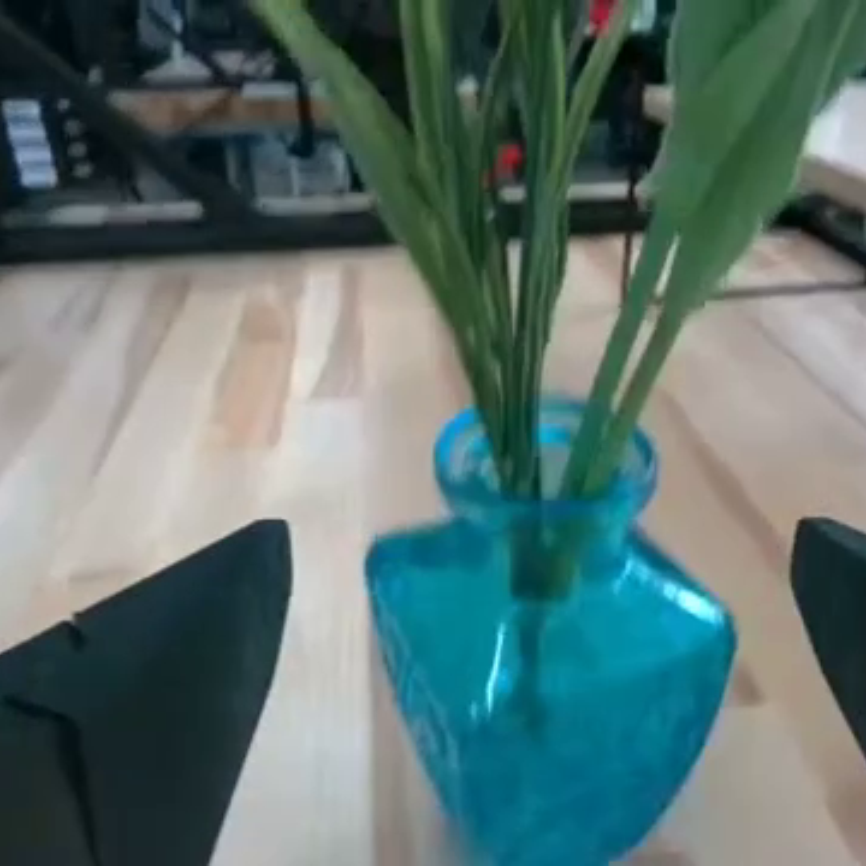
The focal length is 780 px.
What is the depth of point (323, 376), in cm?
47.6
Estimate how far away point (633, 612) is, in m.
0.163
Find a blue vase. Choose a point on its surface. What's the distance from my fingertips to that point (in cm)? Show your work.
Where the fingertips would meet: at (564, 560), depth ≈ 10.9 cm
Blue vase: at (554, 636), depth ≈ 16.1 cm
Forward = object depth - fingertip depth = 16.1 - 10.9 = 5.2 cm
Right of the fingertips ≈ 0.3 cm
Down from the fingertips ≈ 2.4 cm
Distance = sqrt(forward^2 + right^2 + down^2) = sqrt(5.2^2 + 0.3^2 + 2.4^2) = 5.7 cm
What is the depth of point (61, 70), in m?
0.611
